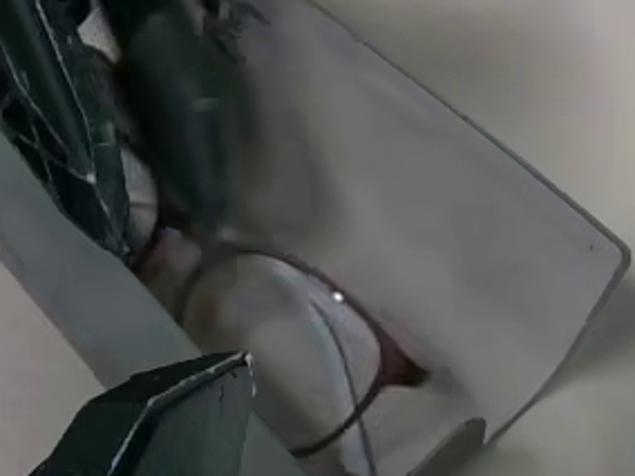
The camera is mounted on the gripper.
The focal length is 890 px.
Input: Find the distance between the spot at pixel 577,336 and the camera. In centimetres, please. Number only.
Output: 21.8
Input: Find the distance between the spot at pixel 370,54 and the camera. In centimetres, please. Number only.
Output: 22.7
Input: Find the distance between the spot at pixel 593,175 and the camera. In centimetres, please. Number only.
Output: 26.7
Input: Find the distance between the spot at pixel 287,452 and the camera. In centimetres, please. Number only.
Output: 19.5
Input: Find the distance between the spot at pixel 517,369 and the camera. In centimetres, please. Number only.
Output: 22.4
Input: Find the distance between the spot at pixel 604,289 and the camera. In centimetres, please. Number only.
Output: 21.0
